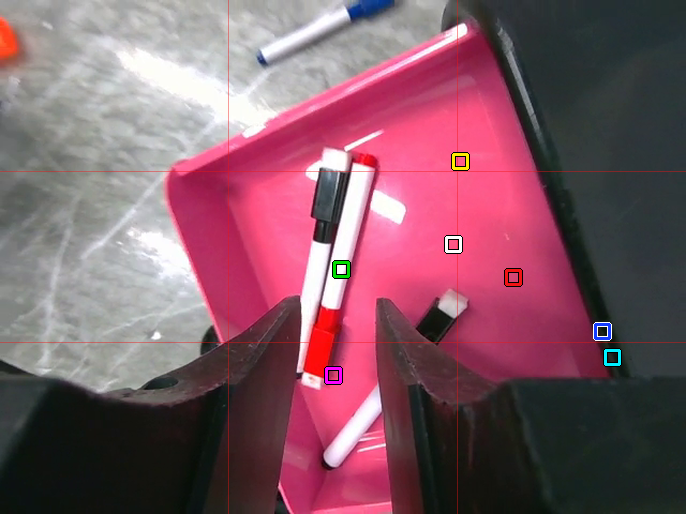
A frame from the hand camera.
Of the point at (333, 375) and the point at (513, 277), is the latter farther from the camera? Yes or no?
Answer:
no
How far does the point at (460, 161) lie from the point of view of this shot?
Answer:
0.175m
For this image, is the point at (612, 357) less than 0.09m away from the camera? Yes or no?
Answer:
no
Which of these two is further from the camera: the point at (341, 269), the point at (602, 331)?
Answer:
the point at (341, 269)
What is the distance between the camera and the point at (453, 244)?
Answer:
0.182m
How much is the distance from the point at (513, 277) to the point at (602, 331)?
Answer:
0.051m
